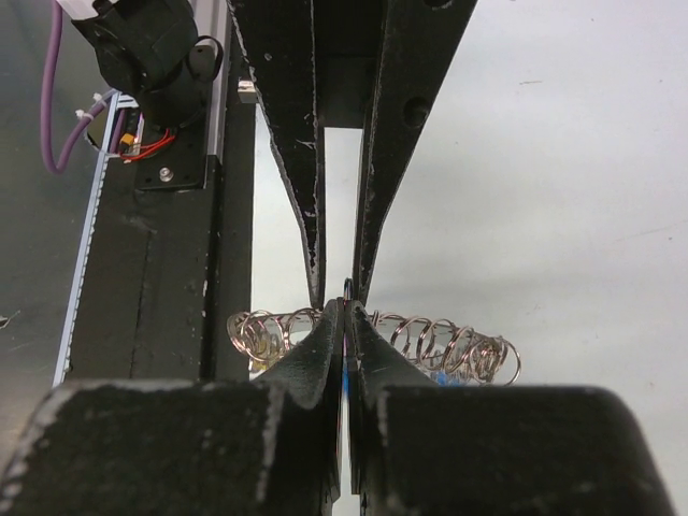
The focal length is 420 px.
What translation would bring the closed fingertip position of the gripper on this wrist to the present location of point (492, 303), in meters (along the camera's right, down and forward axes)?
(0.132, 0.022, 0.232)

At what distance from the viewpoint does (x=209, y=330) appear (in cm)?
37.9

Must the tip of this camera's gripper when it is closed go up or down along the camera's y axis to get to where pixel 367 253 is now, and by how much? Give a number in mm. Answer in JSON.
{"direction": "up", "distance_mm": 20}

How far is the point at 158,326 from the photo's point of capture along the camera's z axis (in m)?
0.377

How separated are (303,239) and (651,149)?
17.93 inches

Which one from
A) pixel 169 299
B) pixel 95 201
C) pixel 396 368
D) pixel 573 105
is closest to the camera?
pixel 396 368

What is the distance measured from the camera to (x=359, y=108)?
0.148m

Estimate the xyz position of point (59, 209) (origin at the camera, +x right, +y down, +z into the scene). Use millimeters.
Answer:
(-299, -53, 430)

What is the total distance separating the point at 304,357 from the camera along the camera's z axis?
9.2 centimetres

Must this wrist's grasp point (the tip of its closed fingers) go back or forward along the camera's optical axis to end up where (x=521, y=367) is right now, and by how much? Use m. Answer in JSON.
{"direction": "forward", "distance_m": 0.210}

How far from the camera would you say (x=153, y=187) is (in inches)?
16.89

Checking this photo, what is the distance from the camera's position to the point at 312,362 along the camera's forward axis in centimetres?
8.9

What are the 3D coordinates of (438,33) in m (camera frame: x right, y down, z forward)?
(0.024, -0.061, 0.112)

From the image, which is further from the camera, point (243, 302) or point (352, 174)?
point (352, 174)

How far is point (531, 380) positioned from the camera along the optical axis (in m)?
0.355

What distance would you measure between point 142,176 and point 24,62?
25.5cm

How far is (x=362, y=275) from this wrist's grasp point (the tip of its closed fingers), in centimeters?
1.8

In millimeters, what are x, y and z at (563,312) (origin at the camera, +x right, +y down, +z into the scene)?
(194, 46, 377)

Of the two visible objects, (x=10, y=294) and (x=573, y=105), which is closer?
(x=10, y=294)

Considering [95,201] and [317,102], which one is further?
[95,201]

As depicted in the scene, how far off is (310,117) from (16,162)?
1.582ft

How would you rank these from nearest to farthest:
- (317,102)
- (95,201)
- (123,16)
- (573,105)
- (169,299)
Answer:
(317,102), (123,16), (169,299), (95,201), (573,105)

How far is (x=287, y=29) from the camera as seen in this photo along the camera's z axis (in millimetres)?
112

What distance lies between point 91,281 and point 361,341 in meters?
0.382

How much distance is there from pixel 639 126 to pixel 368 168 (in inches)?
17.92

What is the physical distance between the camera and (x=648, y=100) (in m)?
0.465

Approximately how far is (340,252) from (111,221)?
233 mm
